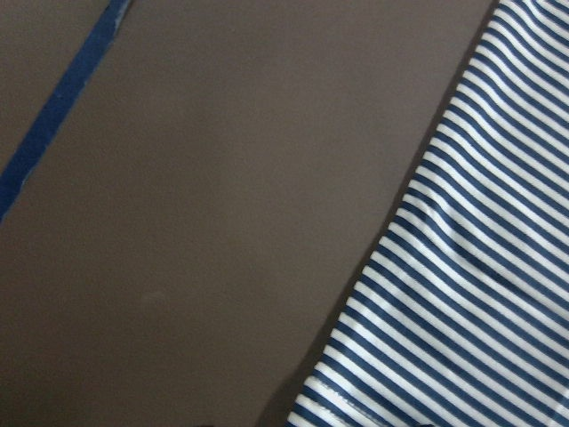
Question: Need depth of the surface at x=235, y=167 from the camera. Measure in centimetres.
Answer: Approximately 16.4 centimetres.

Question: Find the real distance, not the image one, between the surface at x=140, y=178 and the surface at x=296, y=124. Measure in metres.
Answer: The distance is about 0.066 metres.

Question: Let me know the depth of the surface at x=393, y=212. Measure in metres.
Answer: Roughly 0.164 metres from the viewpoint.

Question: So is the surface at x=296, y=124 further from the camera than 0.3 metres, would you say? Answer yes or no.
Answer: No

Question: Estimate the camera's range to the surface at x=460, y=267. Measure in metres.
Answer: Depth: 0.163 metres.

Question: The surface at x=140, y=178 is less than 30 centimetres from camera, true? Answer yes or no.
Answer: Yes

